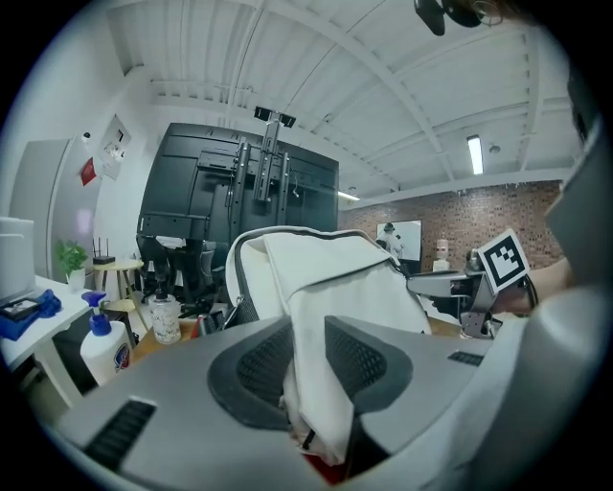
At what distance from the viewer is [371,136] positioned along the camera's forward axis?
205.2 cm

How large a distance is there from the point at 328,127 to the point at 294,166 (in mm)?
1864

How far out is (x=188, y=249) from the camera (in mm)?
1176

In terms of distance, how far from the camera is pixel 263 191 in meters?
0.690

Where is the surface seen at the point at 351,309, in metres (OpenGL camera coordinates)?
(0.049, -0.071, -0.144)

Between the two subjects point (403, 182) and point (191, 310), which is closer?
point (191, 310)

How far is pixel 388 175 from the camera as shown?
10.885 feet

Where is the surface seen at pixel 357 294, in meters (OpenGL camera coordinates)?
(0.060, -0.059, -0.156)

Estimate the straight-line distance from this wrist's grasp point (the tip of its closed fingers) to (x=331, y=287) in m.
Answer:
0.045

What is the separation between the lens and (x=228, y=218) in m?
0.663

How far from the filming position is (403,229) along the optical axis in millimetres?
3006

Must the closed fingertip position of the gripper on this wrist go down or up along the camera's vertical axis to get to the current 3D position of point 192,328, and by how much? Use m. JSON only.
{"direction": "down", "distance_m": 0.200}

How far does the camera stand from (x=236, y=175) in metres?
0.602

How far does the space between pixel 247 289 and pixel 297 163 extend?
0.920 meters

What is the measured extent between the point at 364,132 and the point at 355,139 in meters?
0.233

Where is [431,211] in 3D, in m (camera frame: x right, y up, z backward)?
(3.161, 0.801, -2.910)

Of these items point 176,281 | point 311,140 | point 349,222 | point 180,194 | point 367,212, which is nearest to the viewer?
point 180,194

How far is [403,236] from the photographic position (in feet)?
9.859

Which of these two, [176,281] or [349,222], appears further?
[349,222]

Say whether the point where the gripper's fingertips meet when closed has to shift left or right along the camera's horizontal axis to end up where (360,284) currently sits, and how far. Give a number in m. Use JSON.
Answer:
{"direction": "right", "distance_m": 0.060}

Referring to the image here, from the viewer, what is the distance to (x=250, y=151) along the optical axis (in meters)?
0.641

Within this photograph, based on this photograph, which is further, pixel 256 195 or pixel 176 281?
pixel 176 281

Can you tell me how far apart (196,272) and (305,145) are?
2796 millimetres

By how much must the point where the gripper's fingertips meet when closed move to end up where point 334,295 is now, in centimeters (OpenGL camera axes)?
(2.3, -0.2, -3.5)

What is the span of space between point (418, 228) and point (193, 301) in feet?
13.279

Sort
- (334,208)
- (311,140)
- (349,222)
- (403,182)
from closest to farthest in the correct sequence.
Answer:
(334,208) < (311,140) < (403,182) < (349,222)

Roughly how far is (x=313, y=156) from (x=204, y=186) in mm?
730
